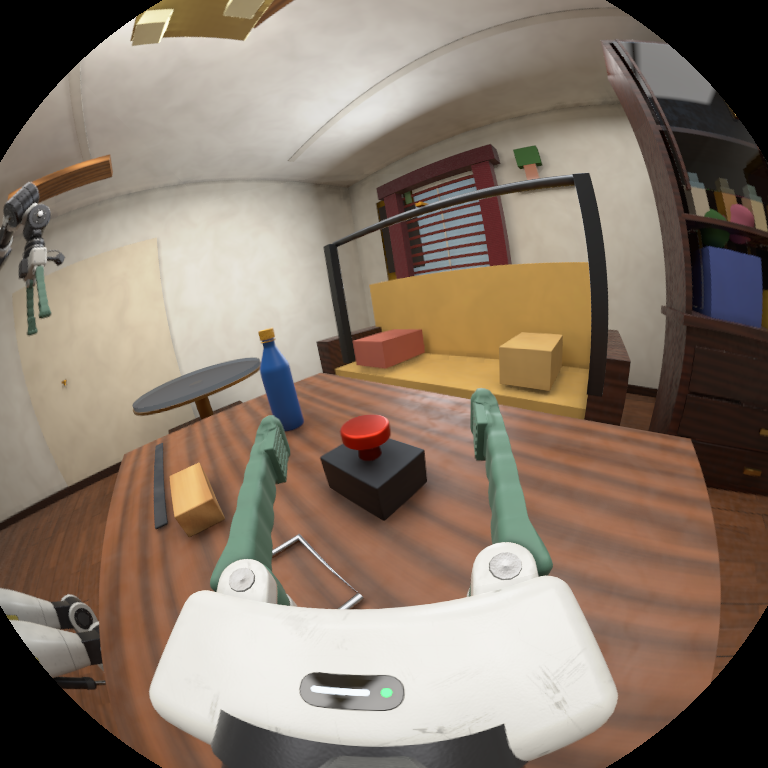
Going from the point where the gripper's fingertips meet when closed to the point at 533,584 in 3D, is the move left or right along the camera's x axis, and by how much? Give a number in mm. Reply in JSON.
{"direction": "right", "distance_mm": 38}

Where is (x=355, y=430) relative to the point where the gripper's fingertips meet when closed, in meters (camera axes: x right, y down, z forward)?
(-0.025, 0.023, 0.106)

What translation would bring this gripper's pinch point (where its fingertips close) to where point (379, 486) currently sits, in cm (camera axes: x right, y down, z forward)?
(0.1, 7.3, 7.2)

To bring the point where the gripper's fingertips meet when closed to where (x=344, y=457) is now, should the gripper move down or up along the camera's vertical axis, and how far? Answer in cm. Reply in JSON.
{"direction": "down", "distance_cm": 6.0}

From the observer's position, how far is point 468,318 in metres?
1.685

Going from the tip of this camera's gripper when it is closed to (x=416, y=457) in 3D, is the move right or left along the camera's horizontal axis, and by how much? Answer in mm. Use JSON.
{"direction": "right", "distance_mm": 41}

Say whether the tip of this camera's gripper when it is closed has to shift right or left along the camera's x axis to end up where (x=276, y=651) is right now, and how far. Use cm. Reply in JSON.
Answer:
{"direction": "left", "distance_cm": 1.7}

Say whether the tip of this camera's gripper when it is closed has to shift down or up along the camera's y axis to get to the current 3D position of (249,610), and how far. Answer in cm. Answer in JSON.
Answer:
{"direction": "down", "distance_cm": 2.6}

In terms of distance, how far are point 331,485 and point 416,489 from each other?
0.107m

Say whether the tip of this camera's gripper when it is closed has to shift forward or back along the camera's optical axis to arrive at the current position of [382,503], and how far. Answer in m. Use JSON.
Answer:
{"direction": "forward", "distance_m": 0.078}

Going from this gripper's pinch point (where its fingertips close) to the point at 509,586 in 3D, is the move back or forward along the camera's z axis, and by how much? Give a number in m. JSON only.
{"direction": "back", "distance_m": 0.131}

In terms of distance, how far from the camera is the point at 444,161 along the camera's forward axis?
208.7 cm

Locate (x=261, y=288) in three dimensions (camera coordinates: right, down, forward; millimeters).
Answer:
(-1438, -1121, 2776)

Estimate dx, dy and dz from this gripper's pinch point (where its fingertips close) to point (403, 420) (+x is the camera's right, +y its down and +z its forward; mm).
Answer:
(41, 39, 306)

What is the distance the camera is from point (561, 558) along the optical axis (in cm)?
16.5

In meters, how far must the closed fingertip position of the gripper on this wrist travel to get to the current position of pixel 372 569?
0.145

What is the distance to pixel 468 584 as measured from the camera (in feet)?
0.560

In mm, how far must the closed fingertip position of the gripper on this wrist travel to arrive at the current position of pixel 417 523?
146

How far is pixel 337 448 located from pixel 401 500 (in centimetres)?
10.3

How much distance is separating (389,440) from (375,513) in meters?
0.094
